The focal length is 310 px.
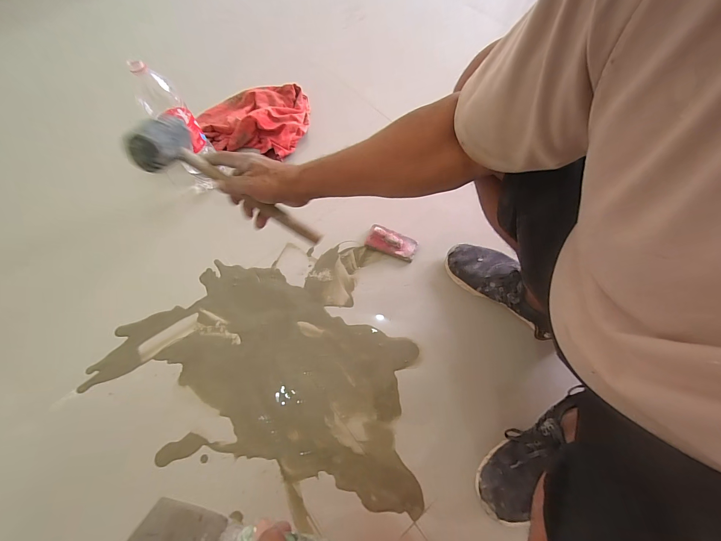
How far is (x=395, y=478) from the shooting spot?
1.823 feet

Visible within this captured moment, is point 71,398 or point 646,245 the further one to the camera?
point 71,398

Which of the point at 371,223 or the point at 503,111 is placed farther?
the point at 371,223

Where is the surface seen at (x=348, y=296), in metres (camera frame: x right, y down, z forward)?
(-0.026, 0.058, 0.698)

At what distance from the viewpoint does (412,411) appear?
596mm

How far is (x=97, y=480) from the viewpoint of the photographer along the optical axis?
585 mm

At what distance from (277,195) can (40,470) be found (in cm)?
68.7

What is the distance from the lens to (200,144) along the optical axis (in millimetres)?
721

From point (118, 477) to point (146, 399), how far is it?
13.7 cm

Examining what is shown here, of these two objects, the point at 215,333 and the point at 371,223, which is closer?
the point at 215,333

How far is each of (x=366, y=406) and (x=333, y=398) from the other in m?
0.066

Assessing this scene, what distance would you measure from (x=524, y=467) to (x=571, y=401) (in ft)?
0.442

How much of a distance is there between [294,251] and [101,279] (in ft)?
1.447

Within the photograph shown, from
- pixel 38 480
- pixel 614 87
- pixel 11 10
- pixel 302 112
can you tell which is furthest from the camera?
pixel 11 10

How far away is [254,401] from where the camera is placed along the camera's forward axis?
24.22 inches

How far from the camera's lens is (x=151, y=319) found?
691 mm

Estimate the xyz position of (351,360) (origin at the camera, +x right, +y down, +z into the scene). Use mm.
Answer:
(-19, 183, 638)

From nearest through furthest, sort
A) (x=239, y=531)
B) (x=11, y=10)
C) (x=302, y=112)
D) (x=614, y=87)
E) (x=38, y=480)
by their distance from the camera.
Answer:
(x=614, y=87)
(x=239, y=531)
(x=38, y=480)
(x=302, y=112)
(x=11, y=10)

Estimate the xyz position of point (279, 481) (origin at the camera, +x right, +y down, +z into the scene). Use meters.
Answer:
(-0.144, 0.378, 0.558)

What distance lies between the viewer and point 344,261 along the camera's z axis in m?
0.733

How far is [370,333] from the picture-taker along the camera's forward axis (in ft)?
2.162

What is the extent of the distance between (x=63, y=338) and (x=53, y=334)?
0.020 m

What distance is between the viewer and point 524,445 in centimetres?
51.9
